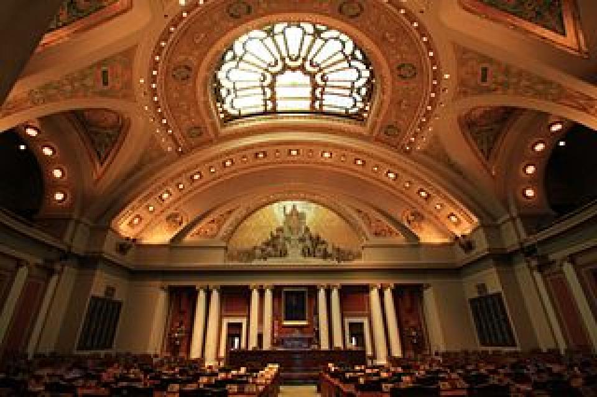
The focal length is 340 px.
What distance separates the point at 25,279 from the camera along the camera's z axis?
36.3 feet

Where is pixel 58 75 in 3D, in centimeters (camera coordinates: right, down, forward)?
(-567, -291, 808)

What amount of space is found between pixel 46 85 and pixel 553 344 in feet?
56.3

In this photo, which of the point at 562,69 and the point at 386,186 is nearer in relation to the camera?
the point at 562,69

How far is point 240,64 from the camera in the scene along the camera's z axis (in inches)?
526

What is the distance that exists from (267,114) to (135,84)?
6234 millimetres

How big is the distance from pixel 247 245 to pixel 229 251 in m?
0.94

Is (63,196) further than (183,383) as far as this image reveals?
Yes

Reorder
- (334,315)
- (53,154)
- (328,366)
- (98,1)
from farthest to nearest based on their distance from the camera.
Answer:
(334,315), (53,154), (328,366), (98,1)

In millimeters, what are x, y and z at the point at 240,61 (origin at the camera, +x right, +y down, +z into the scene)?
(-2211, -5258, 13125)

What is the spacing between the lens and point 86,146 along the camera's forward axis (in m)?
12.9

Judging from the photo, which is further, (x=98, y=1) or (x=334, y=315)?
(x=334, y=315)

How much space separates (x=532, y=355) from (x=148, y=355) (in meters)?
13.8

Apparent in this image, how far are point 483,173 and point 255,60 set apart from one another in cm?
1010

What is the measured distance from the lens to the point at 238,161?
54.1 ft

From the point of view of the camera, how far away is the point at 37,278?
1162 cm

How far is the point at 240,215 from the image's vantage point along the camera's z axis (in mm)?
17844

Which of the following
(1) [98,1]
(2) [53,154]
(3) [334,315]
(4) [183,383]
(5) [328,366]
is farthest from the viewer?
(3) [334,315]

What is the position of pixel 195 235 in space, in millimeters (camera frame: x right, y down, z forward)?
(-5260, 1875, 17453)

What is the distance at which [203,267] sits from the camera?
54.2ft

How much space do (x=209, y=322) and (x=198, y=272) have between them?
2.44 meters

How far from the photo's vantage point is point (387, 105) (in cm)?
1327

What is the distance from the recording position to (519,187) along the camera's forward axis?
1359 cm
